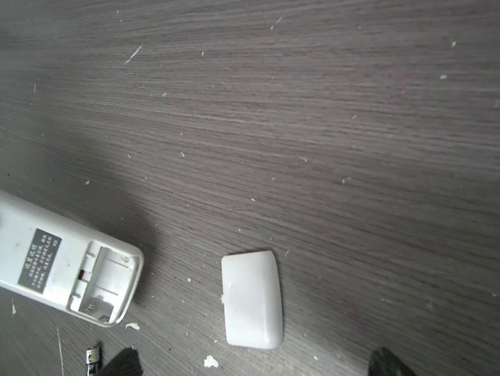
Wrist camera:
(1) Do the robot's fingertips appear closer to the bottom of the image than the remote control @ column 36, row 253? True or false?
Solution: true
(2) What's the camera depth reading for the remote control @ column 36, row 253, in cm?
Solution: around 17.0 centimetres
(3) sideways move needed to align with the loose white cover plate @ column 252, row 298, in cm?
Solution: left by 0.1 centimetres
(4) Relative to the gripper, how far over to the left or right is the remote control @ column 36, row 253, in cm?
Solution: left by 14.1 centimetres
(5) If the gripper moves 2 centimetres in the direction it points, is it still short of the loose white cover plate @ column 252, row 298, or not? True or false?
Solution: true
